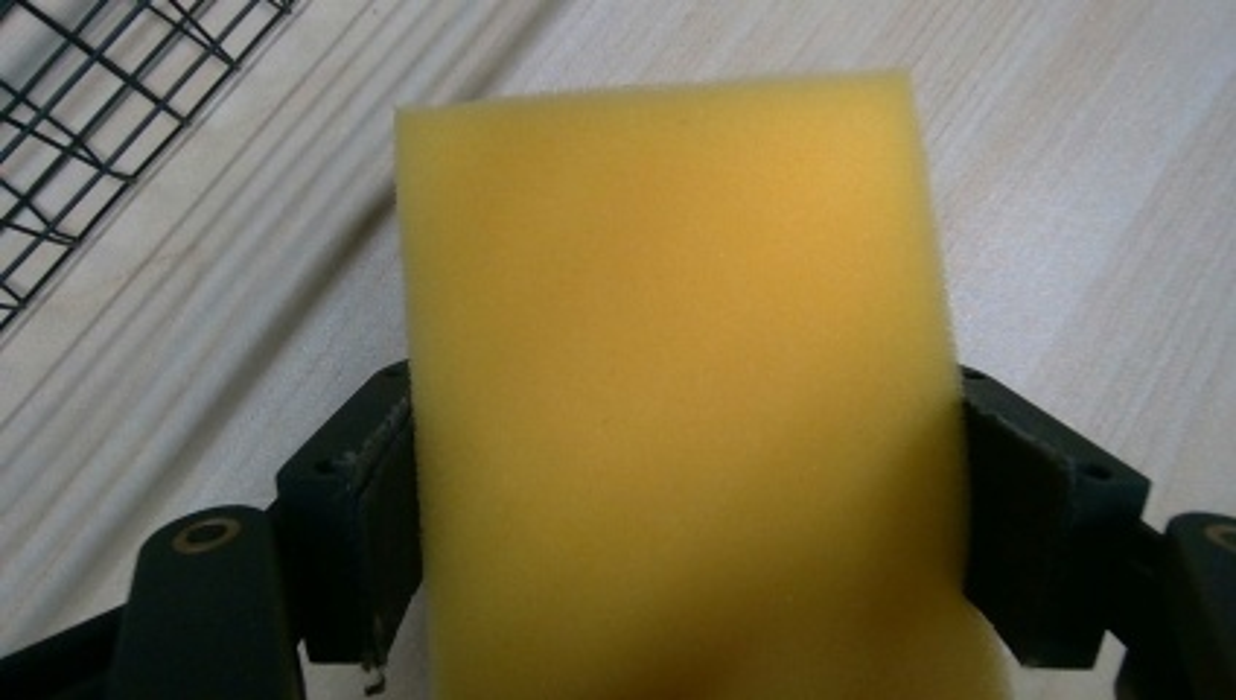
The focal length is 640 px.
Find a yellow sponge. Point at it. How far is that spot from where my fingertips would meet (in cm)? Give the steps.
Where the fingertips would meet: pixel (672, 392), depth ≈ 11.4 cm
Yellow sponge: pixel (683, 380), depth ≈ 7.9 cm
Forward = object depth − fingertip depth = 7.9 − 11.4 = -3.5 cm
Right of the fingertips ≈ -0.1 cm
Down from the fingertips ≈ -0.4 cm
Total distance = √(forward² + right² + down²) = √((-3.5)² + (-0.1)² + (-0.4)²) = 3.5 cm
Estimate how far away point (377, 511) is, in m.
0.069
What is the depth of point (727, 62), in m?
0.117
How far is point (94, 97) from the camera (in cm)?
11.1
